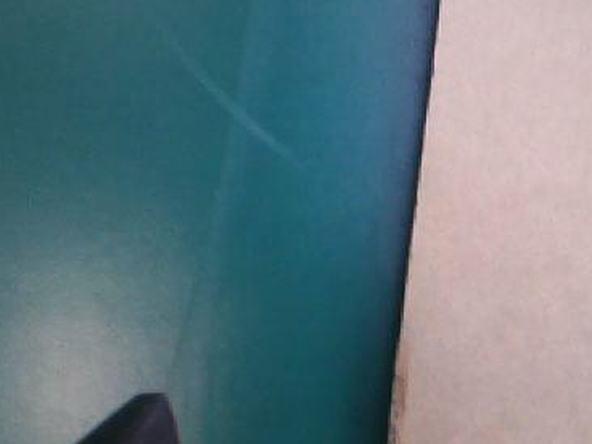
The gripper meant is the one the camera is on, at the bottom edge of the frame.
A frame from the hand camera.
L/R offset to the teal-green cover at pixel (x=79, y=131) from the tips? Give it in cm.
left: 8.6 centimeters
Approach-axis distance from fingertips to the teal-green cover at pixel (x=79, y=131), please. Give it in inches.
4.4 inches
